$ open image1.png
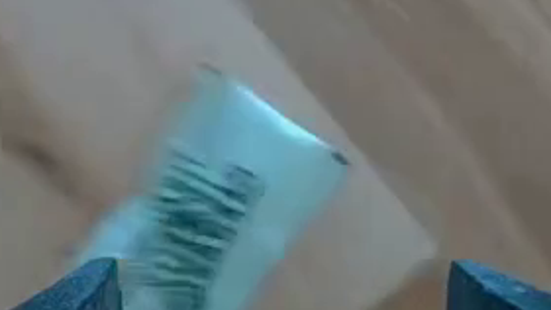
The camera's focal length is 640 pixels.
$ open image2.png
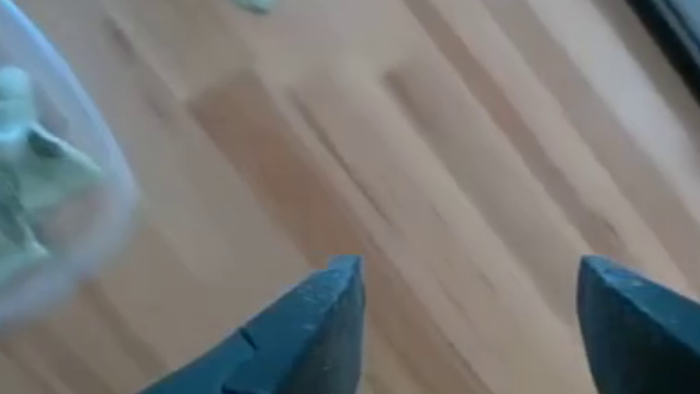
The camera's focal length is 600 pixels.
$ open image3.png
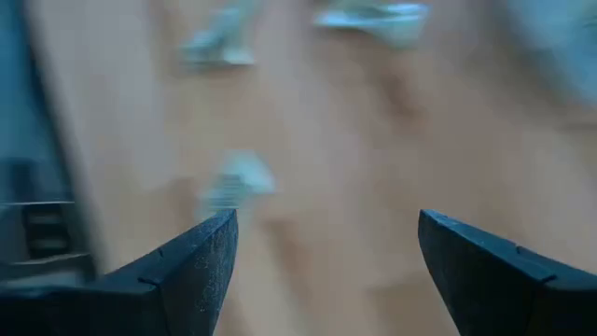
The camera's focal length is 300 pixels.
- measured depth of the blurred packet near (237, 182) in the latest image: 21 centimeters
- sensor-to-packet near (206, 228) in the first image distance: 13 centimeters
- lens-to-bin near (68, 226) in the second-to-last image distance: 28 centimeters
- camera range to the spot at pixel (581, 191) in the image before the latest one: 35 centimeters
